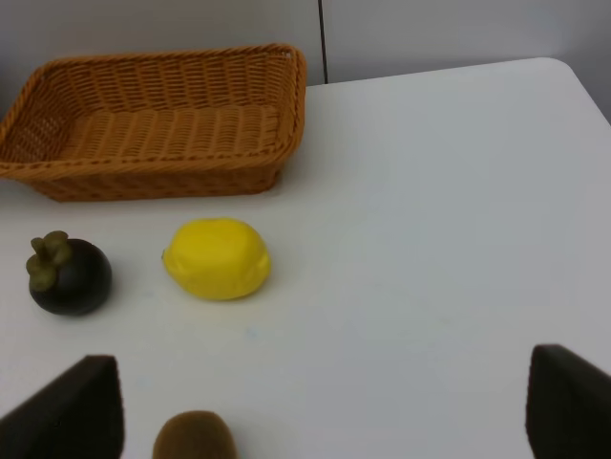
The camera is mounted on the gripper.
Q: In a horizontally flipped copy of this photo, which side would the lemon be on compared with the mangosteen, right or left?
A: Left.
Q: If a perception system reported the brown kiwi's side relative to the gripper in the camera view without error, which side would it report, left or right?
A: Left.
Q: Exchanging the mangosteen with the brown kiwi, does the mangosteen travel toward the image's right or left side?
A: Right.
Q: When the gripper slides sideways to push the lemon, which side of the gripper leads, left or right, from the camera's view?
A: Left.
